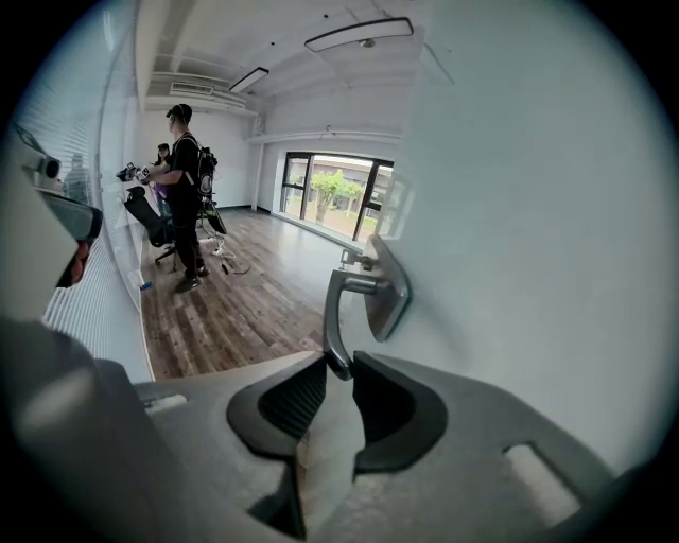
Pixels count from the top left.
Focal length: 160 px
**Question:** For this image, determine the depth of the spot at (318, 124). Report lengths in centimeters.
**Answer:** It's about 233.1 centimeters away.

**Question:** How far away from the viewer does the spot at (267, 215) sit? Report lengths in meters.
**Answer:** About 3.558 meters.

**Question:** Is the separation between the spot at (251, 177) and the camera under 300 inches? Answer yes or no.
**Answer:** Yes.

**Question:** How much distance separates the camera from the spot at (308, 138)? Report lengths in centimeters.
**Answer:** The depth is 243.0 centimeters.

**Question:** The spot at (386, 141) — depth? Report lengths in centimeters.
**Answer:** The depth is 199.4 centimeters.

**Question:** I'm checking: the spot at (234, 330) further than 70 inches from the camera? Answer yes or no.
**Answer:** No.

